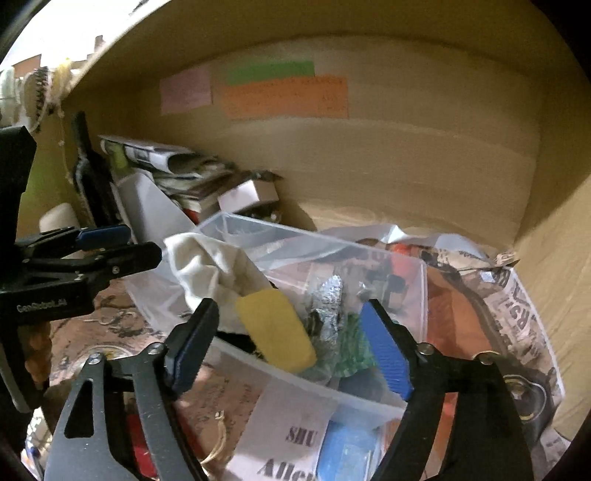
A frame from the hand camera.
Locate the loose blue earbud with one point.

Loose blue earbud not visible.

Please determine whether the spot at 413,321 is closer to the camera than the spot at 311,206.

Yes.

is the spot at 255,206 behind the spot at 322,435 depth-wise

Yes.

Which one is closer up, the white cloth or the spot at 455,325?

The white cloth.

